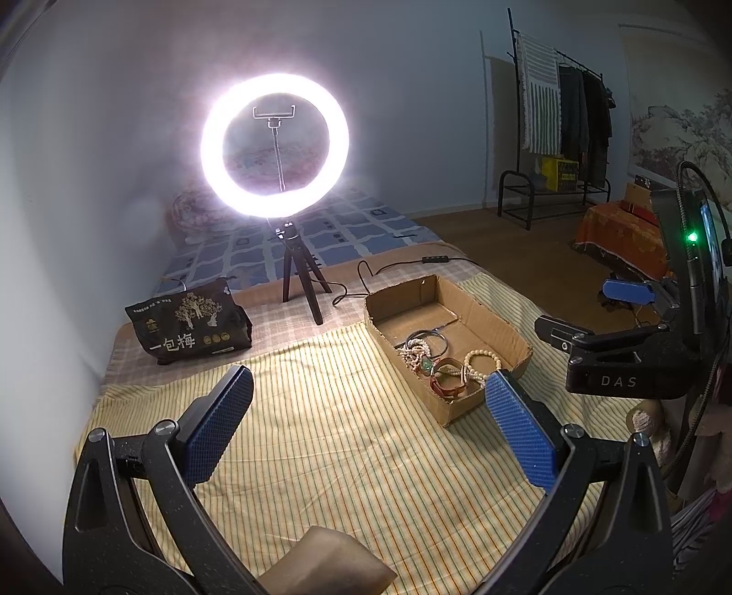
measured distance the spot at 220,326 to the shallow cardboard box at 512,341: 50.1 cm
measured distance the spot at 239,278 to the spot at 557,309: 123.0 cm
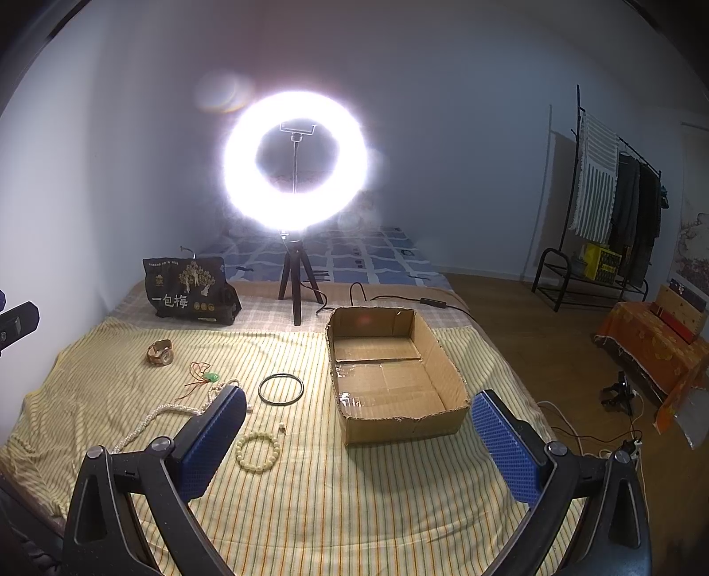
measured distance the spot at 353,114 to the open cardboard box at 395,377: 167.9 cm
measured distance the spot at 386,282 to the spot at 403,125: 128.6 cm
